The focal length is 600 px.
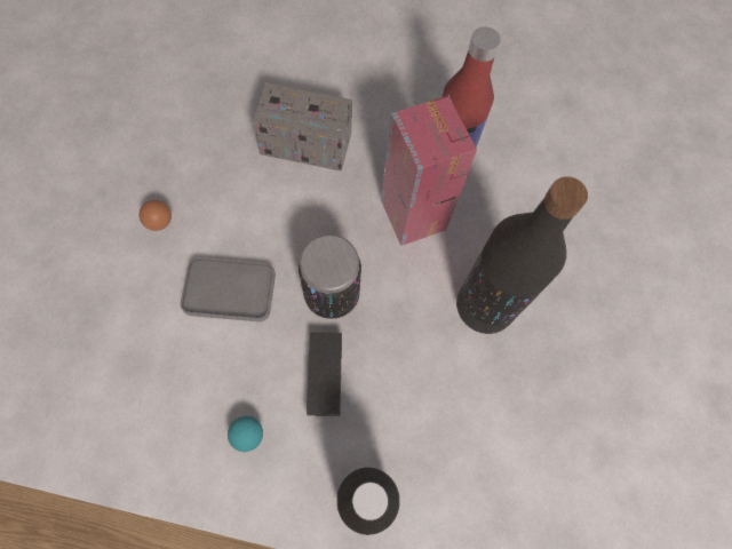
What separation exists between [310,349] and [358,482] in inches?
7.87

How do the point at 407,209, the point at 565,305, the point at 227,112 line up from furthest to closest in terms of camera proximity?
the point at 227,112 → the point at 565,305 → the point at 407,209

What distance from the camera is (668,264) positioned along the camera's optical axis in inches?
30.94

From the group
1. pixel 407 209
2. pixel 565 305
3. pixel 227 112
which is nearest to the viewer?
pixel 407 209

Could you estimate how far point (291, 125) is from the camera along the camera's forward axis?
752 mm

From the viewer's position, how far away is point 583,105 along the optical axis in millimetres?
868

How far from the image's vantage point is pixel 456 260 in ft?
2.55

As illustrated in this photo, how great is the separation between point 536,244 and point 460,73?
9.52 inches

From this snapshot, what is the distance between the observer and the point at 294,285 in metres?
0.76

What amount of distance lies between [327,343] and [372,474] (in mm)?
192

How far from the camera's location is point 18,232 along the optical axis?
0.77m

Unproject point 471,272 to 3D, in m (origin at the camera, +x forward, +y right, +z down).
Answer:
(0.669, 0.118, -0.002)

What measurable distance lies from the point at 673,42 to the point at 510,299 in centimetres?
57.9

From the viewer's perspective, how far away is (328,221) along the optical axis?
0.79 metres

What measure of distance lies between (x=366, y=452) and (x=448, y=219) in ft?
0.99

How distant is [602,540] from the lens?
0.67 m

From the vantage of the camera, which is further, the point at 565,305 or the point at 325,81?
the point at 325,81

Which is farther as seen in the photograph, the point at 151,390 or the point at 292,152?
the point at 292,152

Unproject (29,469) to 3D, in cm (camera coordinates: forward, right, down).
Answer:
(67.5, -38.0, 22.0)

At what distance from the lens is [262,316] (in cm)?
74.1

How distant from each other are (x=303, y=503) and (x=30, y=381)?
355 mm

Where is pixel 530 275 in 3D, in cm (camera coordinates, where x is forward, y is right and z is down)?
(56.1, 15.4, 0.1)
